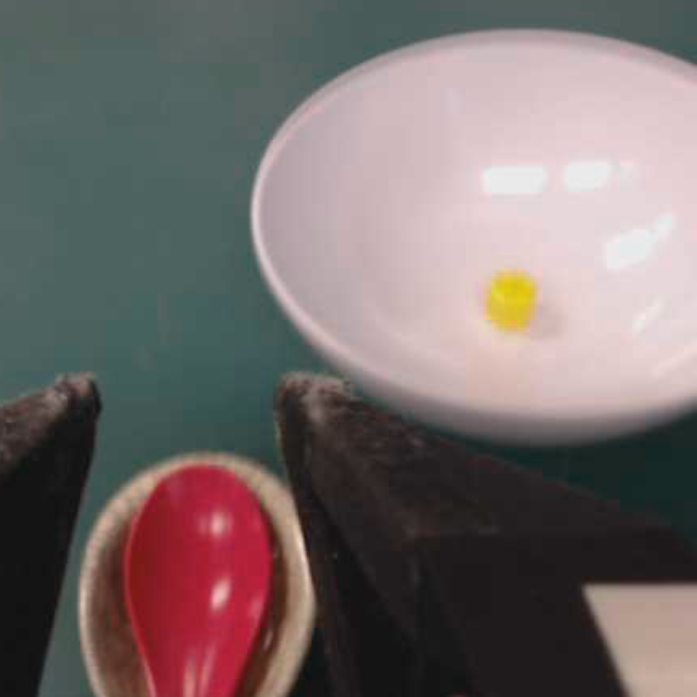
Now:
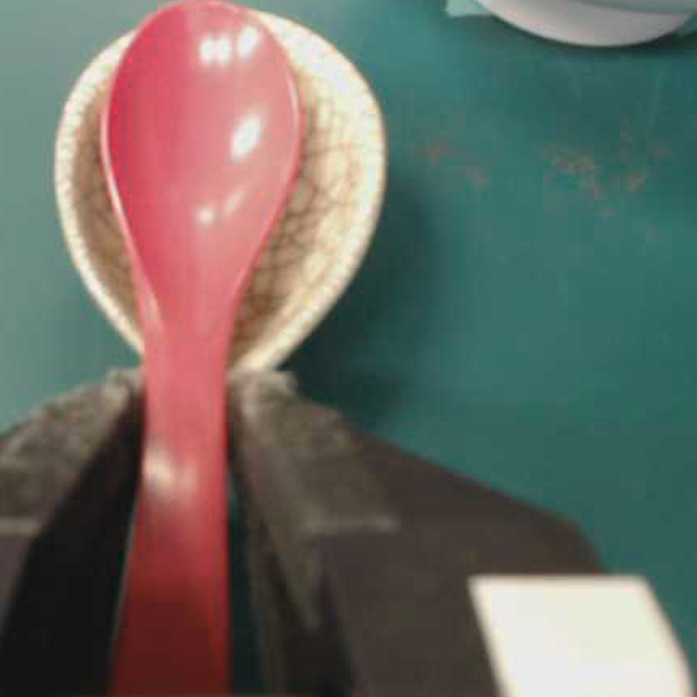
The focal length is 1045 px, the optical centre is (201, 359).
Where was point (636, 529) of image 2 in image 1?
out of view
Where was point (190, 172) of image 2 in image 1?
[172, 608]
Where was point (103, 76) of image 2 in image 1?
[113, 524]
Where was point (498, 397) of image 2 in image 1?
out of view
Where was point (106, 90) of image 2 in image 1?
[115, 535]
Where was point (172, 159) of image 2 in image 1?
[160, 597]
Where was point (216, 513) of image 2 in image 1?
out of view
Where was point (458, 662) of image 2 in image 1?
on the gripper
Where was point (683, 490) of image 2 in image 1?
out of view
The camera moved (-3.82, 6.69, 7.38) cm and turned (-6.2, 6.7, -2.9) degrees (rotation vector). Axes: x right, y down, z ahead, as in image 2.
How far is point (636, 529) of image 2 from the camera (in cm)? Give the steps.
In image 1: out of view, so can't triangulate
Depth ≈ 18.3 cm
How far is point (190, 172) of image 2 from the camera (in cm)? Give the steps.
In image 1: (172, 608)
Lens distortion: small
Without the rotation = (172, 608) rotated by (6.2, -6.7, 2.9) degrees = (41, 488)
Shift in y = 488 − 172 = 316 px
Pixels from centre = 488 − 359 = 129 px
Depth = (focal length × move down − pixels from centre × move ahead) ÷ shift = (1045 × 6.69 − 129 × 7.38) ÷ 316 = (6991.05 − 952.02) ÷ 316 = 6039.03 ÷ 316 = 19.1 cm
